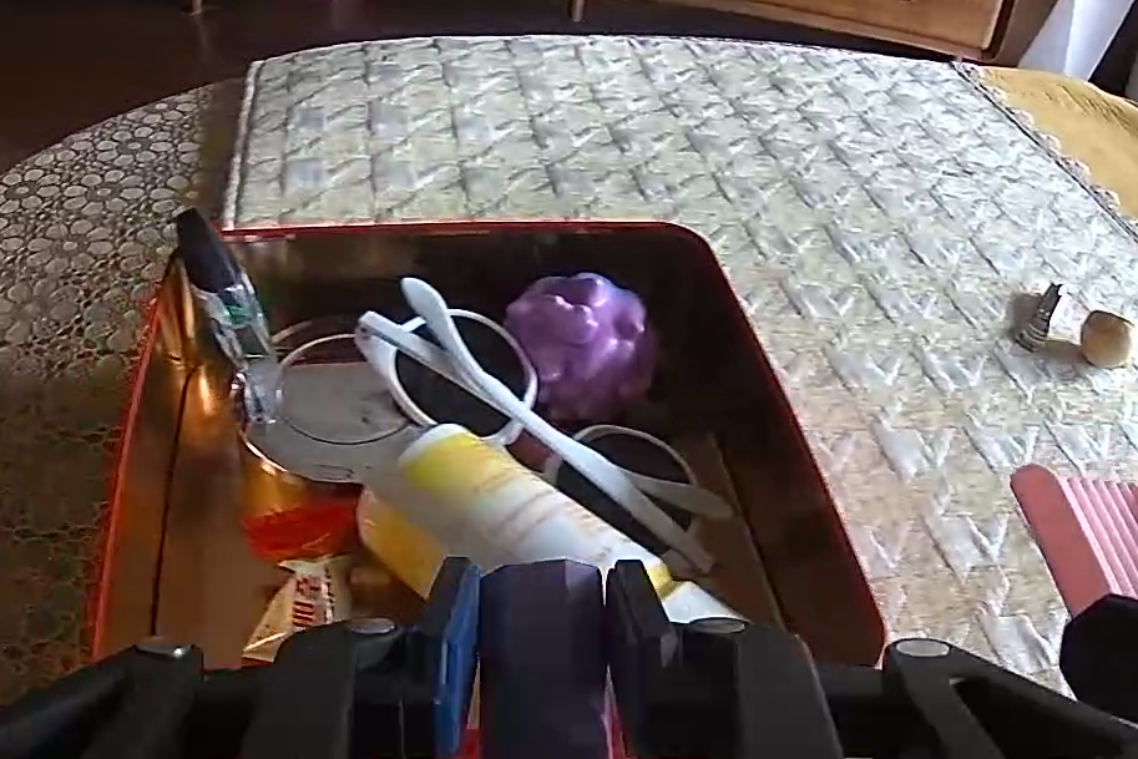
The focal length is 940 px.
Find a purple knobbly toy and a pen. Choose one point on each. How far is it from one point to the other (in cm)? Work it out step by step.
Purple knobbly toy: at (583, 339), depth ≈ 28.7 cm
Pen: at (228, 308), depth ≈ 27.6 cm
Gap in the image plane ≈ 10.9 cm
Depth gap = 28.7 - 27.6 = 1.1 cm
Distance = √(gap in the image plane² + depth gap²) = √(10.9² + 1.1²) = 11.0 cm
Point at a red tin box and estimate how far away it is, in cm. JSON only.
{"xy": [814, 526], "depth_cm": 24.0}
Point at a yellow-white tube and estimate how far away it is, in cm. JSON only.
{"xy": [502, 507], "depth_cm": 23.4}
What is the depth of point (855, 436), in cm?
34.1
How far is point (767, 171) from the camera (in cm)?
48.5
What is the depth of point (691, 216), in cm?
44.5
